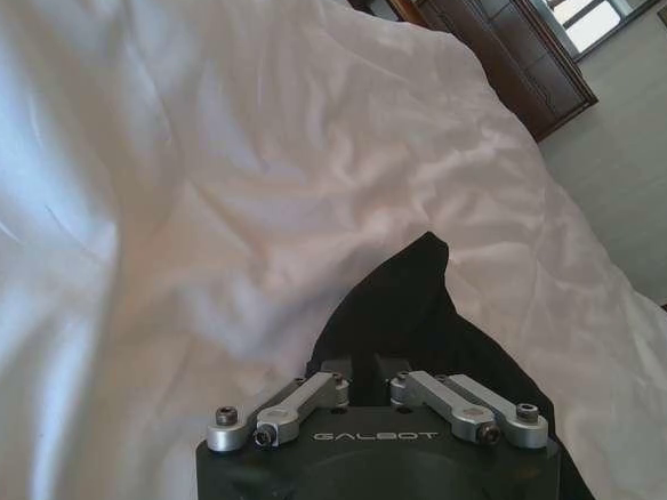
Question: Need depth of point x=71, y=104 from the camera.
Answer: Approximately 20.5 cm

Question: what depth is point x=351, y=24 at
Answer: Approximately 56.8 cm

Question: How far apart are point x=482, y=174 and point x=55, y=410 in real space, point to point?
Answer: Approximately 67.3 cm

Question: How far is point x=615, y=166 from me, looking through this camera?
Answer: Approximately 297.2 cm

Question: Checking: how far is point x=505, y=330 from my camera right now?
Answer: Approximately 43.6 cm

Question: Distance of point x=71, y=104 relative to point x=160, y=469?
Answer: Approximately 16.2 cm

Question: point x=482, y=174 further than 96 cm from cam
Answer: No

